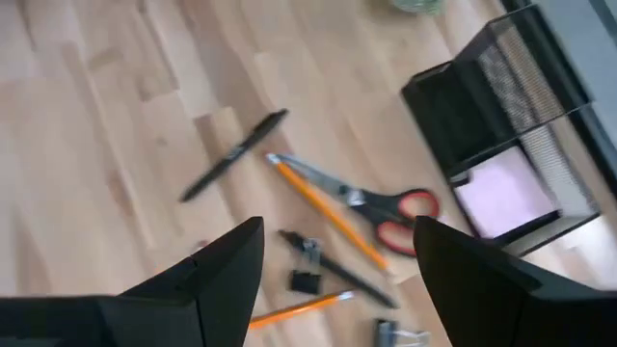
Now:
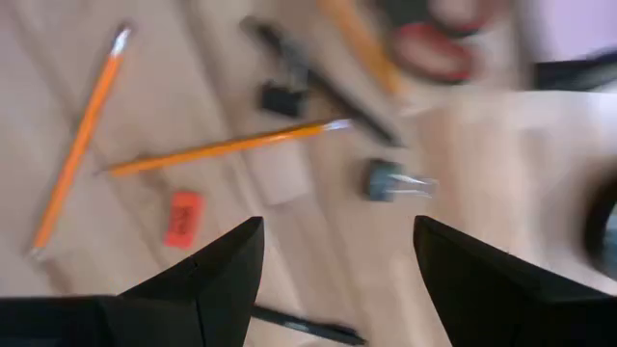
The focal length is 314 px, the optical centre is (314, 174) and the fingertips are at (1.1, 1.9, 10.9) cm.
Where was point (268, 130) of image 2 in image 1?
[294, 304]
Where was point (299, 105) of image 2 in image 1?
[318, 284]
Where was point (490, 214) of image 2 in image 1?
out of view
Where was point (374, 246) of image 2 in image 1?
out of view
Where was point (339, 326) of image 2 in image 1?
out of view
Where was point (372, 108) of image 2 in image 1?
[370, 281]
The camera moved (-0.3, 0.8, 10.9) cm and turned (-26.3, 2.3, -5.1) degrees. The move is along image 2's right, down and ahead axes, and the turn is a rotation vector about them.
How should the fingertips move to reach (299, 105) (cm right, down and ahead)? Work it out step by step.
Match in image 1: (318, 284)
Lens distortion: small
Corrected for the turn = (318, 284) rotated by (26.3, -2.3, 5.1) degrees = (302, 135)
Parallax in y = 135 − 105 = 30 px
Pixels from centre = 135 − 174 = -39 px
Depth = (focal length × move down − pixels from centre × move ahead) / parallax = (314 × 0.8 − (-39) × 10.9) / 30 = (251.2 − (-425.1)) / 30 = 676.3 / 30 = 22.5 cm
Right of the camera = (x − centre x) × depth / focal length = (299 − 314) × 22.5 / 314 = -1.1 cm
Down from the camera = (y − centre y) × depth / focal length = (105 − 174) × 22.5 / 314 = -4.9 cm
Offset = (right, down, depth) − fingertips = (-1.1, -4.9, 22.5) − (1.1, 1.9, 10.9) = (-2.2, -6.8, 11.6) cm
Would closing now pinch that exact spot? no
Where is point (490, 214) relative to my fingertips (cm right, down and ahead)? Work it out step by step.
Match in image 1: out of view, so can't triangulate
Depth ≈ 27.0 cm
Right of the camera ≈ 15.3 cm
Down from the camera ≈ 3.5 cm
Offset = (right, down, depth) − fingertips = (15.3, 3.5, 27.0) − (1.1, 1.9, 10.9) = (14.2, 1.6, 16.1) cm
Would closing now pinch that exact spot? no
